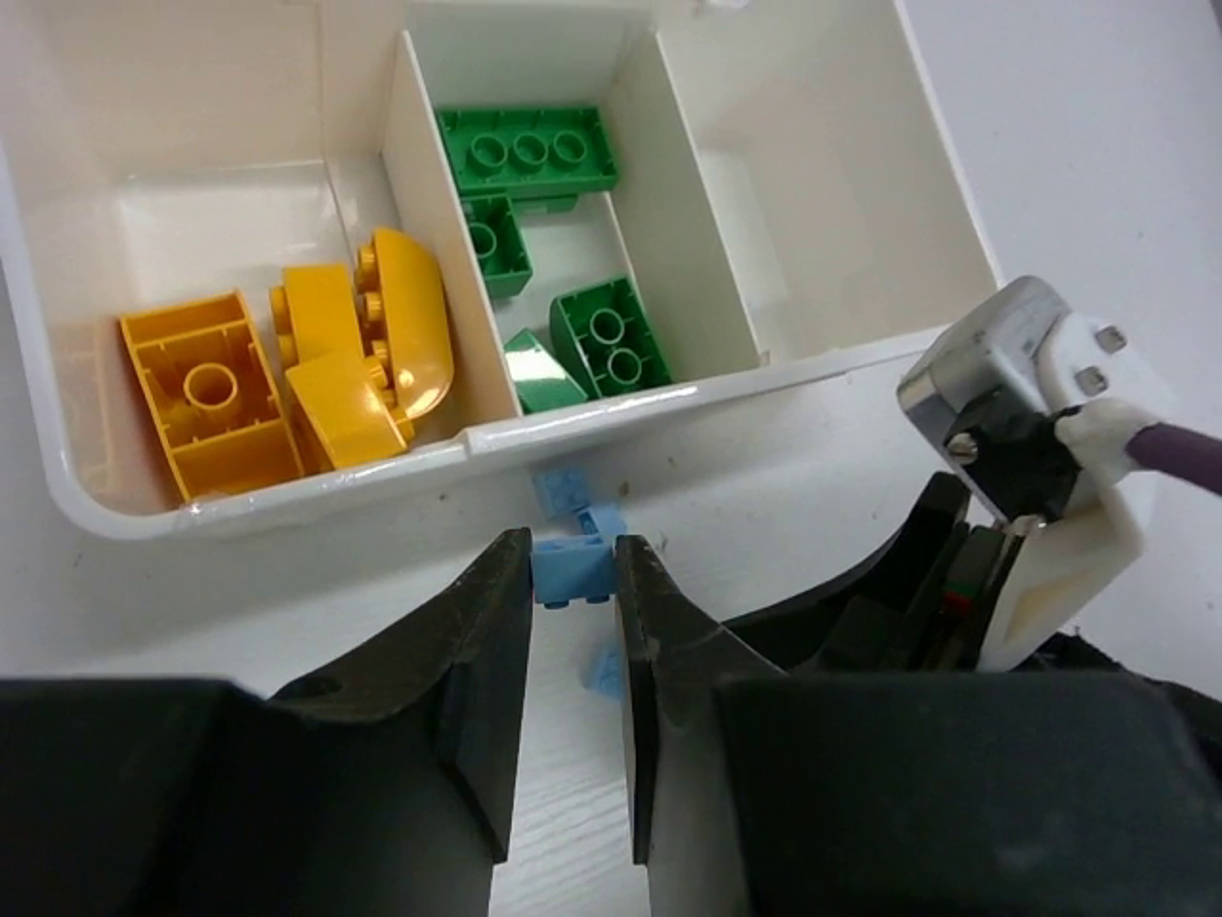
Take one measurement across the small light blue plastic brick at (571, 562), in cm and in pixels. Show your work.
Actual span: about 1.2 cm
Endpoints: (569, 537), (576, 598)
Span in the image = sqrt((576 - 569)^2 + (598 - 537)^2) = 61 px
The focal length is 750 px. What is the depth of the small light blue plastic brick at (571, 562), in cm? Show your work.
Distance = focal length * actual span / span in the image = 750 * 1.2 / 61 = 14.8 cm
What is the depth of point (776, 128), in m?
0.320
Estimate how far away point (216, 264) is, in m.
0.246
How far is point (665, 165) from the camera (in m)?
0.262
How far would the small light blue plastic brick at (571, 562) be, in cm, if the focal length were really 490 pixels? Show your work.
Distance = focal length * actual span / span in the image = 490 * 1.2 / 61 = 9.6 cm
